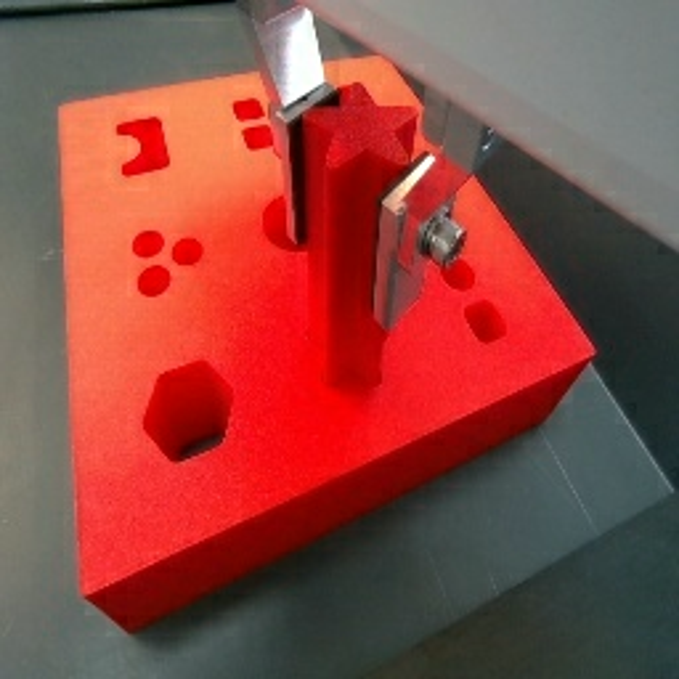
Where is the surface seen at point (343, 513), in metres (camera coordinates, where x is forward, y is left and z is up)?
(0.188, -0.005, -0.060)

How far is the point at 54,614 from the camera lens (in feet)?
0.568

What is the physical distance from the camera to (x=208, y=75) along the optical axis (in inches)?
14.71

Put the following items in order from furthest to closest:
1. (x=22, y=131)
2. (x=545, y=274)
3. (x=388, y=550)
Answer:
(x=22, y=131) > (x=545, y=274) > (x=388, y=550)

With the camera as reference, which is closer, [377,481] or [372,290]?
[372,290]

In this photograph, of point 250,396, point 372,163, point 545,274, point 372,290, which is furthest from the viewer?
point 545,274

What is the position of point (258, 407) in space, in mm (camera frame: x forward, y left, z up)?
(170, 30, -21)

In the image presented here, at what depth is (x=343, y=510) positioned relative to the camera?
0.187 metres

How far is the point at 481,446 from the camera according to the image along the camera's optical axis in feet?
0.710

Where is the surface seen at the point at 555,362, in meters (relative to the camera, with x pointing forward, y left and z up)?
(0.196, -0.107, -0.008)

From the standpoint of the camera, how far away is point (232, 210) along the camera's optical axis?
222 mm

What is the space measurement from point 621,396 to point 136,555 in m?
0.265

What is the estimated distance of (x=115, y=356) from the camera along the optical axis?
0.175 m

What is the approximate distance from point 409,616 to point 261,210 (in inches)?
6.62

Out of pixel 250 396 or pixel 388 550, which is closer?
pixel 250 396

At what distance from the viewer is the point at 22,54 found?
0.363 metres

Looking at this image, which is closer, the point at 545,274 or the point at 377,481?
the point at 377,481

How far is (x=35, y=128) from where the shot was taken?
0.319 m

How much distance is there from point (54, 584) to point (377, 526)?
146mm

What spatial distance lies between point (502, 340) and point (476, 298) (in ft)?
0.070

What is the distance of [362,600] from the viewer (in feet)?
0.611

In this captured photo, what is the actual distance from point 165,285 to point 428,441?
0.137m

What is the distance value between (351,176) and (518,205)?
9.06 inches
